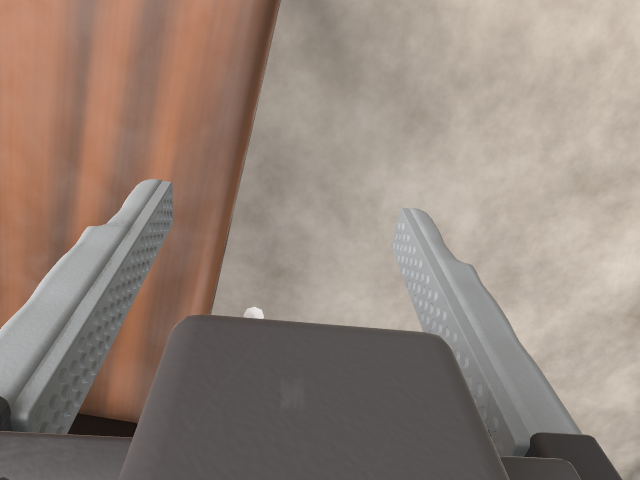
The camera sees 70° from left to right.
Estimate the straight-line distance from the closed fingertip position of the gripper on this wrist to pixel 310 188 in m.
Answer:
0.971

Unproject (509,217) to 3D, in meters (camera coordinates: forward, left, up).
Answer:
(1.188, -0.490, 0.058)

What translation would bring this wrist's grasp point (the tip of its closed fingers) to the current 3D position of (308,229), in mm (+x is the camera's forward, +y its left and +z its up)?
(1012, 18, 18)

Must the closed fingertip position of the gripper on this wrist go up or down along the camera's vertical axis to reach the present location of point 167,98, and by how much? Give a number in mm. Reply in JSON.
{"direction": "up", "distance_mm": 83}

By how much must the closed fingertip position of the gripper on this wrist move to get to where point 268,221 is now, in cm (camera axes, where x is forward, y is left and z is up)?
(99.8, 11.9, 3.8)

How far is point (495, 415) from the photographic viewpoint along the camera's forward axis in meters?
0.089

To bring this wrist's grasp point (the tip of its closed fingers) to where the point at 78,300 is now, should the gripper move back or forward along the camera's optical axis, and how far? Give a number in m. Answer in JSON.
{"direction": "back", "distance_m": 0.071}

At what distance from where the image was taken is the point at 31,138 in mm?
307

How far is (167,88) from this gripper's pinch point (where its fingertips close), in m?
0.179

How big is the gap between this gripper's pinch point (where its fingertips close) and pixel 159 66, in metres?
0.182

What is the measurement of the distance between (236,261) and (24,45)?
0.948 m

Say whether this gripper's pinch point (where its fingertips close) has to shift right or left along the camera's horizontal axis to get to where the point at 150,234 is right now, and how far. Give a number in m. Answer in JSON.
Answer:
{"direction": "left", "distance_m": 0.038}

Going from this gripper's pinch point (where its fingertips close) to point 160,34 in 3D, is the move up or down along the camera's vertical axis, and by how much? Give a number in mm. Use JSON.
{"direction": "up", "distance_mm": 117}

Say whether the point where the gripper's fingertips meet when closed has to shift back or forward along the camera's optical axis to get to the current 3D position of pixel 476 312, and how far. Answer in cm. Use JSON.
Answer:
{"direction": "back", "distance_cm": 5.5}

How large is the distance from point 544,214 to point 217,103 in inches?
43.22

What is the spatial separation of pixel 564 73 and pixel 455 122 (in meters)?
0.258

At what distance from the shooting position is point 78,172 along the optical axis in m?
0.318

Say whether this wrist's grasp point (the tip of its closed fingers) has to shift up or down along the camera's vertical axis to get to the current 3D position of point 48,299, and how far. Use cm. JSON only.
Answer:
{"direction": "down", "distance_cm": 2.1}

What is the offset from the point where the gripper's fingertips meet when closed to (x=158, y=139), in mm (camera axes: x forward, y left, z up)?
(143, 97, 59)

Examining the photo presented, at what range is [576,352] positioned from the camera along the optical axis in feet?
4.578
